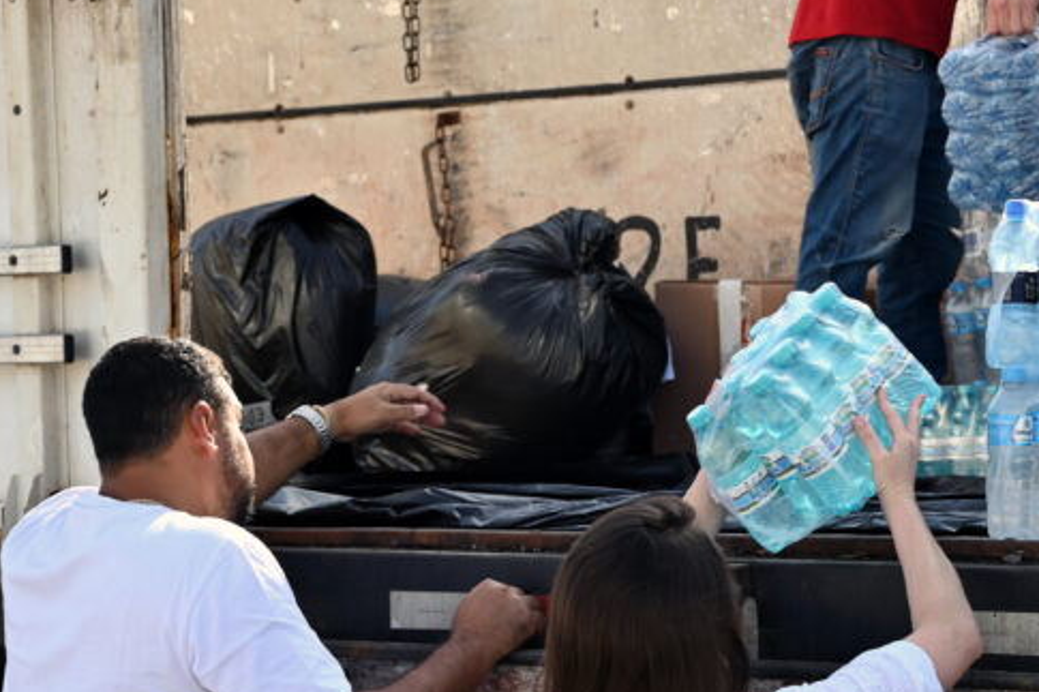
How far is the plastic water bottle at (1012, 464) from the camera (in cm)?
295.1
